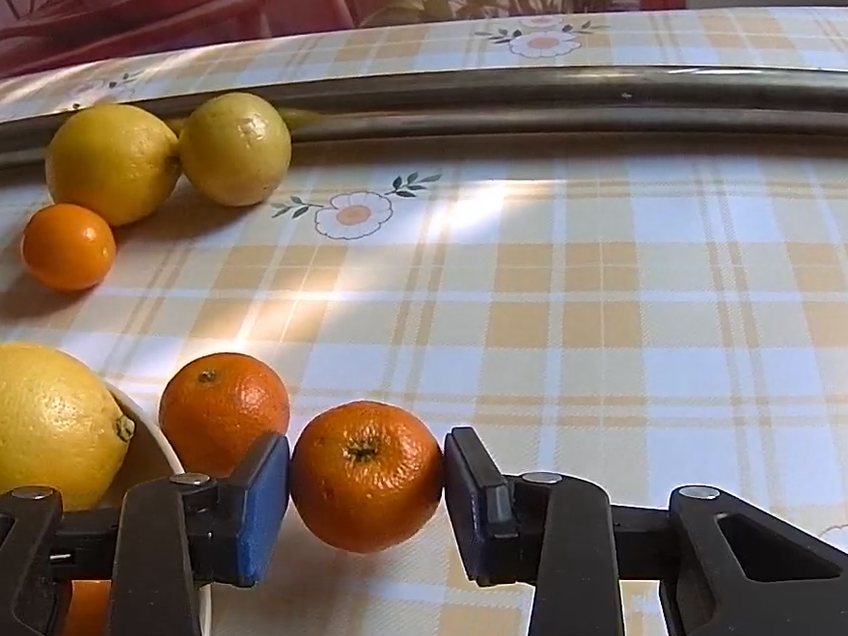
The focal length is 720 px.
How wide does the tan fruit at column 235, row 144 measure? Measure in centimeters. 4.6 cm or so.
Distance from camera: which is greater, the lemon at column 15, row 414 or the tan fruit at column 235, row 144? The more distant is the tan fruit.
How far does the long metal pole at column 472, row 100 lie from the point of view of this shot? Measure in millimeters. I'd estimate 293 mm.
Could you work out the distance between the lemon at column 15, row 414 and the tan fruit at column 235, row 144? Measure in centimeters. Roughly 14.6 cm.
